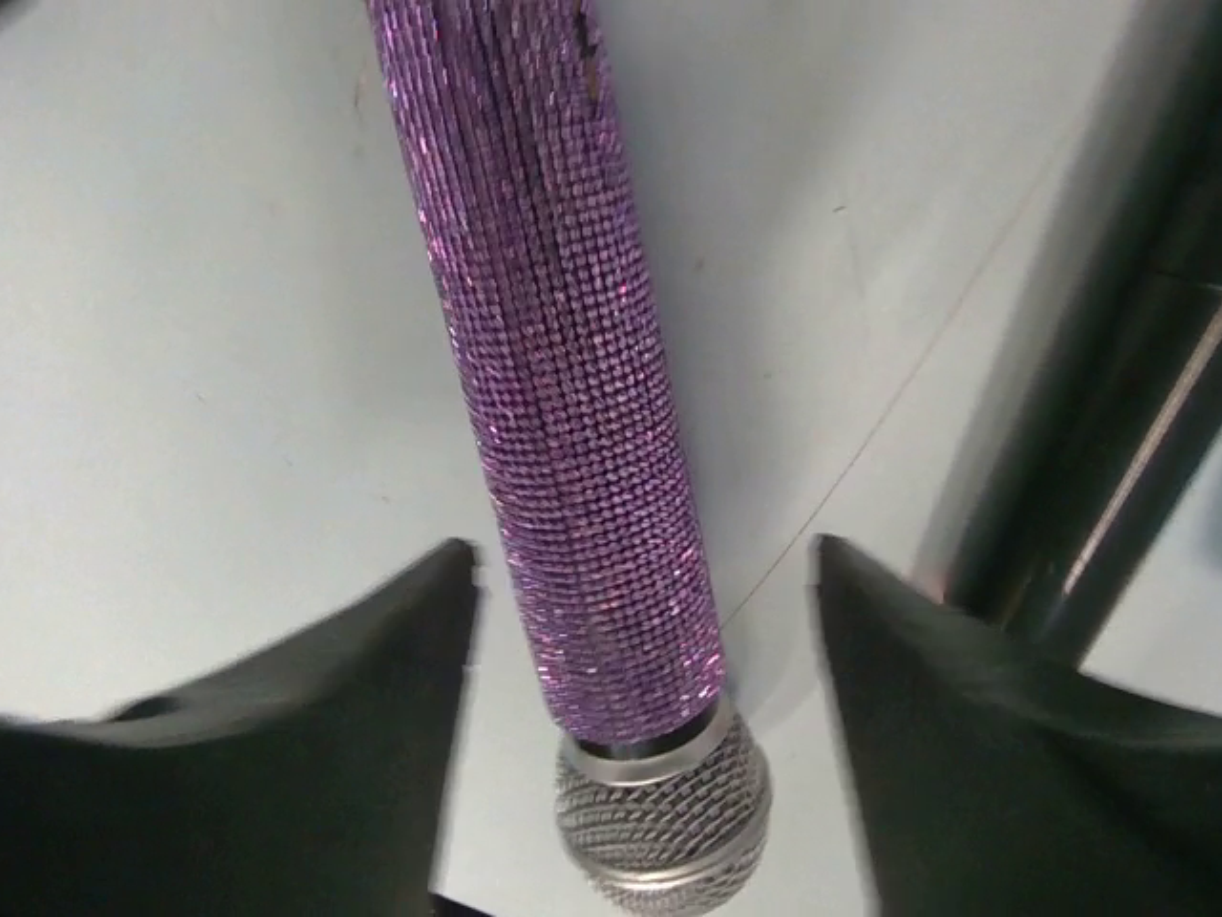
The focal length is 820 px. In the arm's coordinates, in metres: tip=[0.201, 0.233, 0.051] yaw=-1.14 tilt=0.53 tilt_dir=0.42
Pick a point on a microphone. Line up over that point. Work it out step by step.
Microphone: at (497, 81)
Where the gripper would land: (645, 545)
Gap right in the picture: about -0.023 m
Gap up in the picture: about 0.079 m
Picture right, in the arm's axes = (cos(yaw), sin(yaw)) = (cos(-1.14), sin(-1.14)) = (0.418, -0.909)
Picture up, in the arm's axes = (-sin(yaw), cos(yaw)) = (0.909, 0.418)
Move = gap right * picture right + gap up * picture up = -0.023 * (0.418, -0.909) + 0.079 * (0.909, 0.418) = (0.062, 0.054) m
Goal = tip + move = (0.201, 0.233) + (0.062, 0.054) = (0.263, 0.287) m
Length of the move = sqrt(0.062^2 + 0.054^2) = 0.082 m
Lined up already (within 0.02 m)? 0.082 >= 0.02, so no
